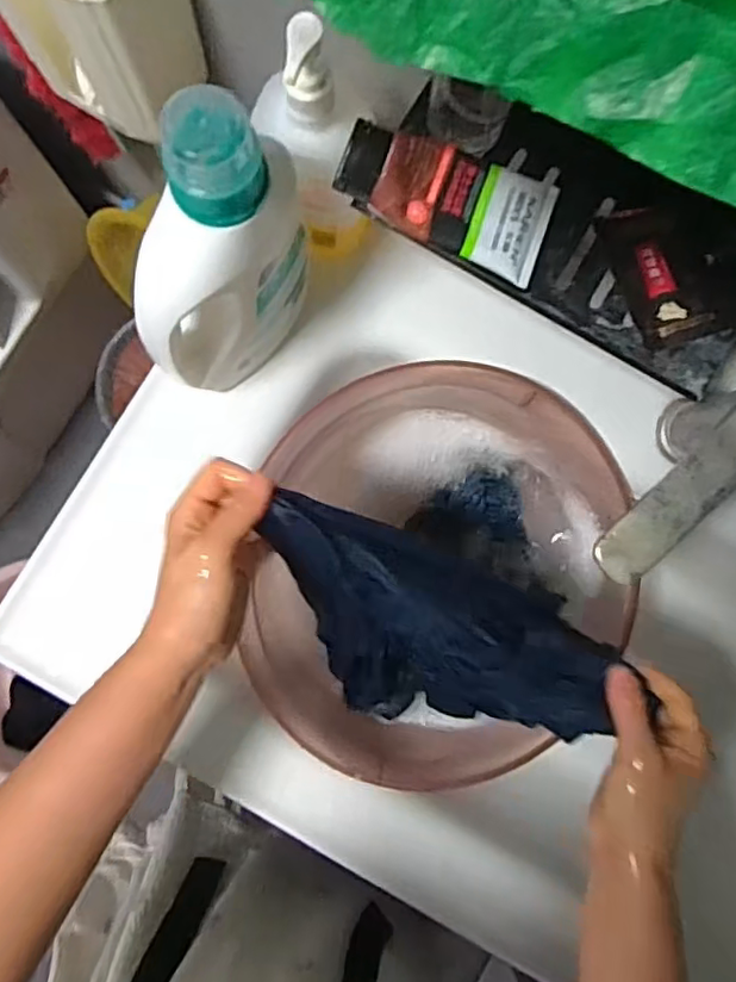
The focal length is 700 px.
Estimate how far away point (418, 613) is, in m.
0.429
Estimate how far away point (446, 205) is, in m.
0.408
